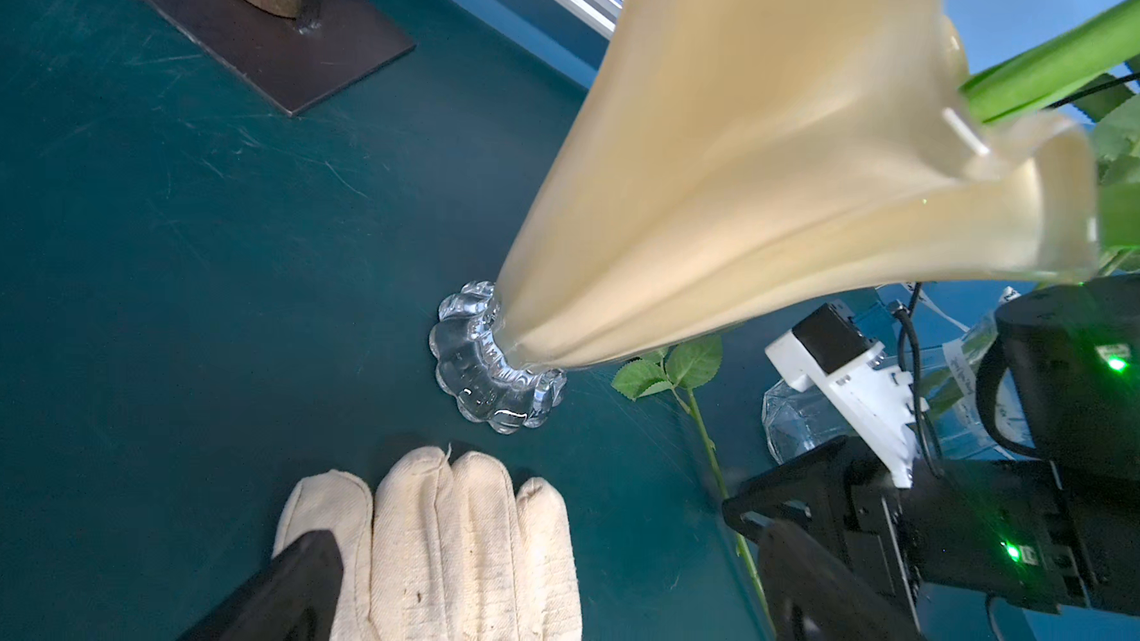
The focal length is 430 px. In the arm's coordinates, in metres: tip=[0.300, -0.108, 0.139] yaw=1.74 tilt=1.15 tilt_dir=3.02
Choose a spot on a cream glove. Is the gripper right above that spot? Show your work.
Cream glove: at (450, 538)
Going straight down, the gripper lands at: (396, 558)
Gap right in the image ~ 0.022 m
Gap up in the image ~ 0.007 m
Image right, in the arm's axes = (cos(yaw), sin(yaw)) = (cos(1.74), sin(1.74)) = (-0.168, 0.986)
Image up, in the arm's axes = (-sin(yaw), cos(yaw)) = (-0.986, -0.168)
Move = gap right * image right + gap up * image up = 0.022 * (-0.168, 0.986) + 0.007 * (-0.986, -0.168) = (-0.011, 0.021) m
New position = tip + move = (0.300, -0.108) + (-0.011, 0.021) = (0.289, -0.087) m
Length of the move = sqrt((-0.011)**2 + 0.021**2) = 0.024 m
Lined up (within 0.02 m)? 0.024 >= 0.02, so no
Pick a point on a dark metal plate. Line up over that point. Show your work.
Dark metal plate: at (230, 3)
Going straight down, the gripper lands at: (396, 558)
Gap right in the image ~ -0.152 m
Gap up in the image ~ 0.264 m
Image right, in the arm's axes = (cos(yaw), sin(yaw)) = (cos(1.74), sin(1.74)) = (-0.168, 0.986)
Image up, in the arm's axes = (-sin(yaw), cos(yaw)) = (-0.986, -0.168)
Move = gap right * image right + gap up * image up = -0.152 * (-0.168, 0.986) + 0.264 * (-0.986, -0.168) = (-0.235, -0.194) m
New position = tip + move = (0.300, -0.108) + (-0.235, -0.194) = (0.065, -0.302) m
Length of the move = sqrt((-0.235)**2 + (-0.194)**2) = 0.305 m
Lined up already (within 0.02 m)? 0.305 >= 0.02, so no
